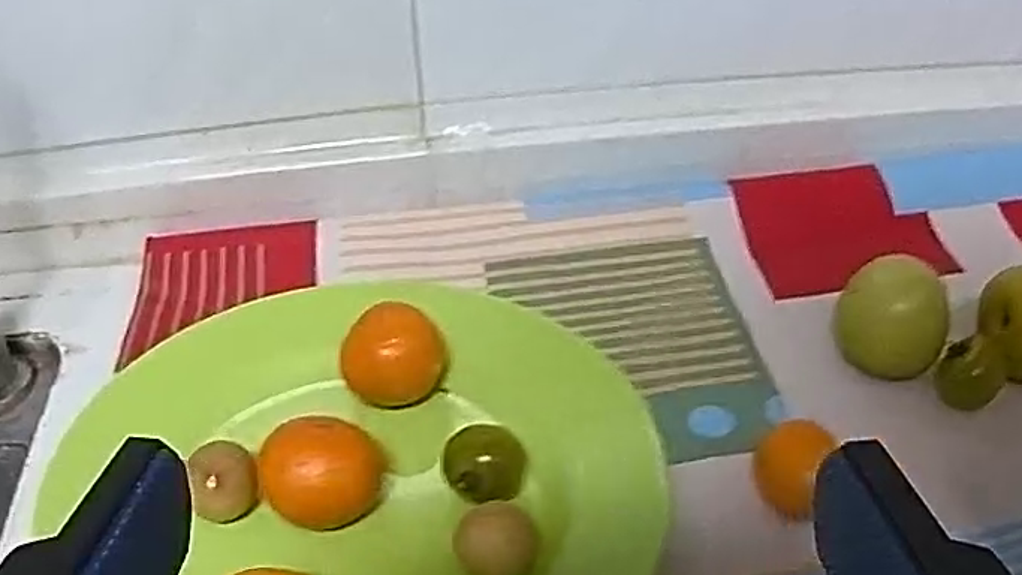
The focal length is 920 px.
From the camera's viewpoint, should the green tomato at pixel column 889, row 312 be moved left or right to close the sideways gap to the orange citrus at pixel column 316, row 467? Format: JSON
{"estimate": "left"}
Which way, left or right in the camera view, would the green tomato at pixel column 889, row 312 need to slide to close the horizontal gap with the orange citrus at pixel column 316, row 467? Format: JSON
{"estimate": "left"}
